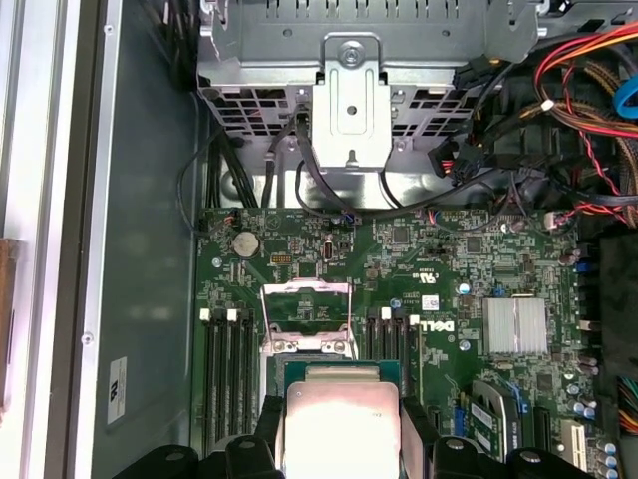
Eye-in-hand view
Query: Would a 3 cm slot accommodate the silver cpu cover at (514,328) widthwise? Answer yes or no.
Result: no
